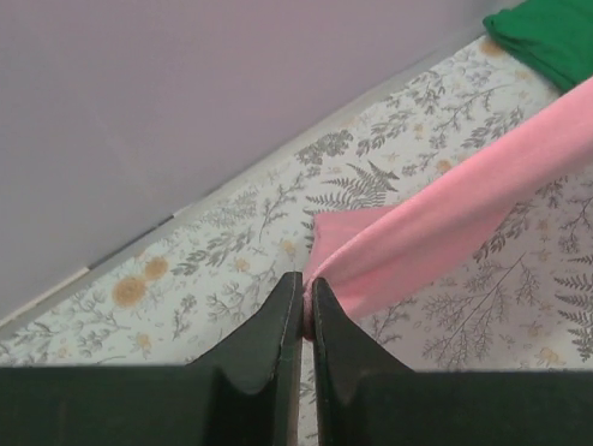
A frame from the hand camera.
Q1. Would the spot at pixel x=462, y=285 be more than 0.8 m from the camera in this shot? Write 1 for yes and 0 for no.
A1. 0

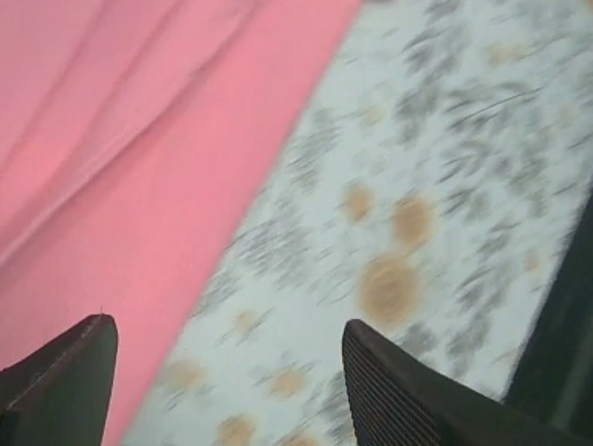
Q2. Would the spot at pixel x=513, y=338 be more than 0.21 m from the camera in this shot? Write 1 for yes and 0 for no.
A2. 1

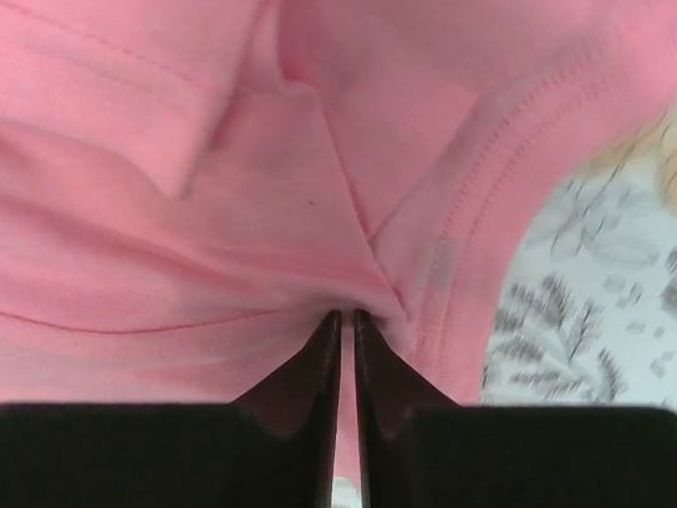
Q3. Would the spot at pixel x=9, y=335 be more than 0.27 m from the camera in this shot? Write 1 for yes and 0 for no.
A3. 0

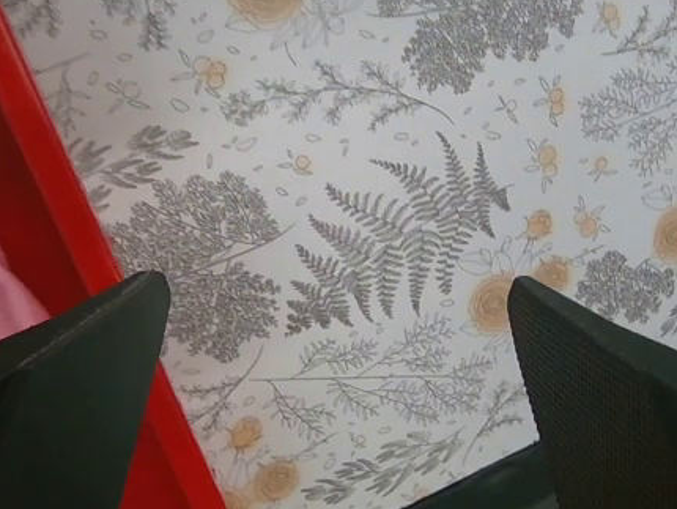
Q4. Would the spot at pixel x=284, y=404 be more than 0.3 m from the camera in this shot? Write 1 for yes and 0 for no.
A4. 1

